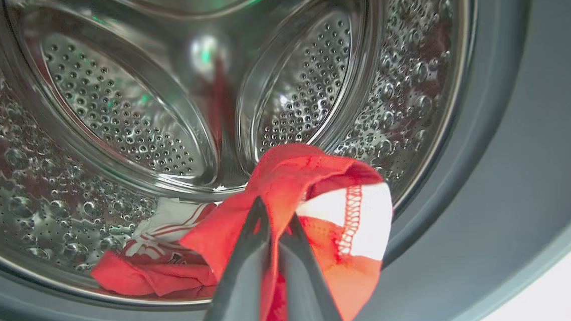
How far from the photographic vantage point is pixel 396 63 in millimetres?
320

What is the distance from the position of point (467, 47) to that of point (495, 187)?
72mm

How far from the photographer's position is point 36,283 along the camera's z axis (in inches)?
5.63

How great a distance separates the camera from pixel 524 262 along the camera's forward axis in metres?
0.11

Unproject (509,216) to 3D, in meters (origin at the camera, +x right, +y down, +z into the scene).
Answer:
(0.101, 0.026, 0.114)

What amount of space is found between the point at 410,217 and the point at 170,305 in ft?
0.59

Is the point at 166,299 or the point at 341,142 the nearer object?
the point at 166,299

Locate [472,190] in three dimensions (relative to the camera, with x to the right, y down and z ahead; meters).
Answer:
(0.095, 0.015, 0.129)

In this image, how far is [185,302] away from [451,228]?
0.18 meters

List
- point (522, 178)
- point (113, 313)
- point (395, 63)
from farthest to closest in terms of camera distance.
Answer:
point (395, 63) → point (113, 313) → point (522, 178)

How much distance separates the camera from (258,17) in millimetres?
325

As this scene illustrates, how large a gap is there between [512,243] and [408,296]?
6.4 centimetres

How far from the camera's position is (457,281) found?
0.13 metres

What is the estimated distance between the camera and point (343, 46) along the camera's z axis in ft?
1.21

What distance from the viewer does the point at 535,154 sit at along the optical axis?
0.10 meters

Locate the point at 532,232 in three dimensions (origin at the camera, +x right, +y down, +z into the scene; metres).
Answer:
(0.106, 0.031, 0.107)

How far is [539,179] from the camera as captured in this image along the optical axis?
10.1 cm

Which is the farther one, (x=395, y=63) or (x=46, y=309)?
(x=395, y=63)

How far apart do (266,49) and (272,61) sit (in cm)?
1.9

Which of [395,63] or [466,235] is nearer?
[466,235]

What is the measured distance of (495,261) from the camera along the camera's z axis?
0.12 metres

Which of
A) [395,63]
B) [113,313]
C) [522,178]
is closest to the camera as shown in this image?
[522,178]

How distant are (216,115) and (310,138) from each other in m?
0.16
